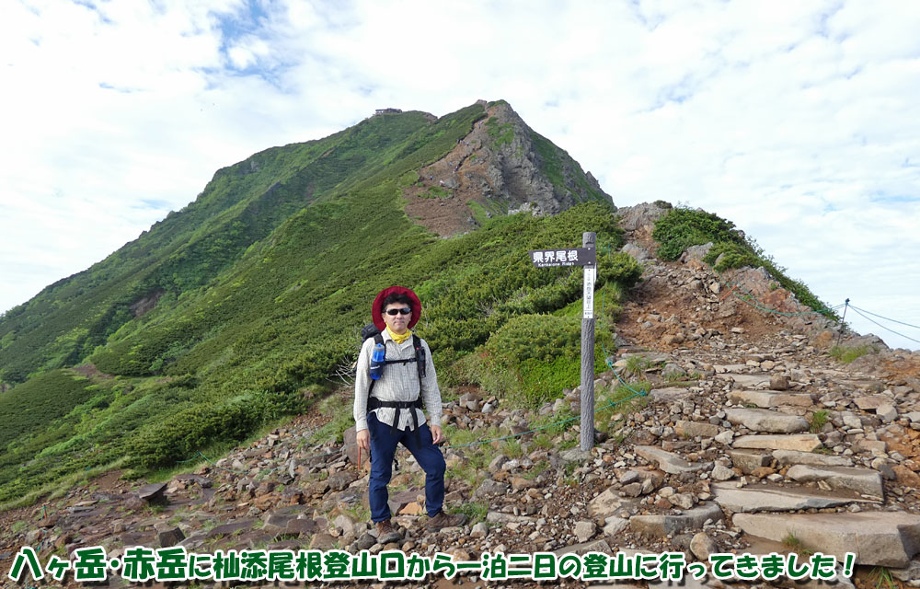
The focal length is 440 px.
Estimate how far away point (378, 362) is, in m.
4.328
